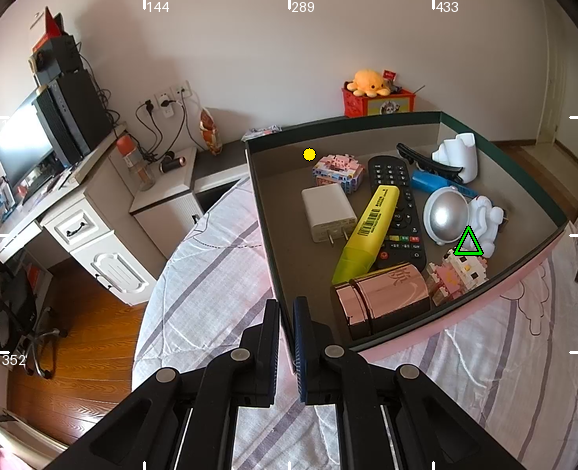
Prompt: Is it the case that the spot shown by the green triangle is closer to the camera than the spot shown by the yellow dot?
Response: yes

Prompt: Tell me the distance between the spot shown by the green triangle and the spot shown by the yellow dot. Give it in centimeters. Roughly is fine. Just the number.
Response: 19

